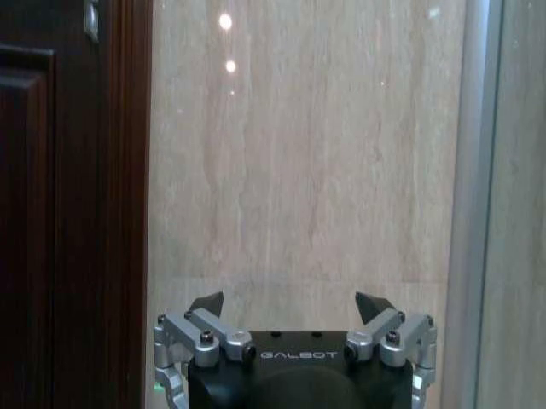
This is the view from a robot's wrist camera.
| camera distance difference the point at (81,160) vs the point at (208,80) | 7 centimetres |
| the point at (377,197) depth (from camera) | 47 centimetres |
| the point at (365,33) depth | 46 centimetres |
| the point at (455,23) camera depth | 48 centimetres |
